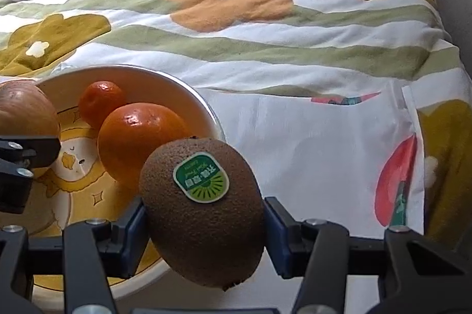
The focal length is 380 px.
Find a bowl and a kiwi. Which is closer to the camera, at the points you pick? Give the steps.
Bowl: pixel (74, 191), depth ≈ 26.0 cm
Kiwi: pixel (211, 242), depth ≈ 11.8 cm
Comparison: 11.8 < 26.0
Answer: kiwi
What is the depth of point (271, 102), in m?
0.32
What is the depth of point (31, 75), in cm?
67.3
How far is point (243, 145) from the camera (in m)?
0.29
